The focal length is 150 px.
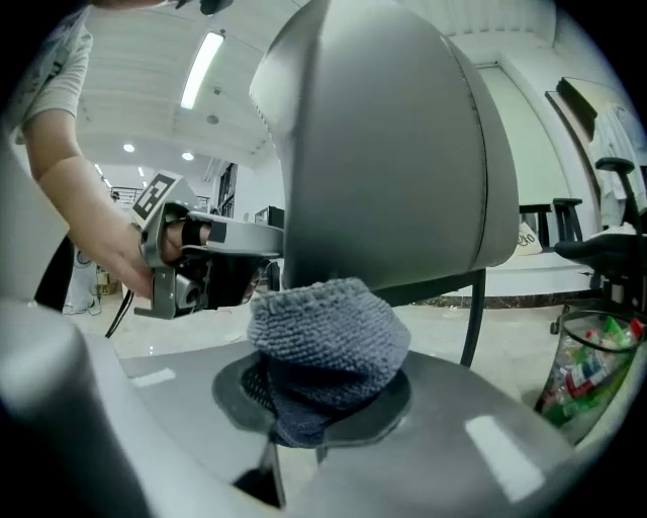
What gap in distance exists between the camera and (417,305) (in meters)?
1.197

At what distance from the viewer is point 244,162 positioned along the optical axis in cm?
309.0

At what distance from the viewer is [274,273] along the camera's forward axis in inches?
71.98

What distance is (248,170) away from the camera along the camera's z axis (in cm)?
349.2

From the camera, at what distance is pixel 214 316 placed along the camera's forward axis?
1057mm

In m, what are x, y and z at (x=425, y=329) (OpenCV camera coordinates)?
(0.618, 0.436, 0.768)

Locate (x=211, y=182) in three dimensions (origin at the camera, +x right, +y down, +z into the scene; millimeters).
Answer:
(-6337, -4261, 7143)

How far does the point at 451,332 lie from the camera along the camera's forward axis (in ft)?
2.173

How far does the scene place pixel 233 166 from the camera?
5.688 metres

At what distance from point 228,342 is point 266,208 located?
4.975ft

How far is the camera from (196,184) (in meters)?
6.620

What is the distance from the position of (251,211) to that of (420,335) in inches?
146.57

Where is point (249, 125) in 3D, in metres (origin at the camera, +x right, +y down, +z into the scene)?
(-1.415, -2.536, 2.253)

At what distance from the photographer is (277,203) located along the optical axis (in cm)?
263.9

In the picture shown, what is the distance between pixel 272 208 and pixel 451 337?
6.583ft
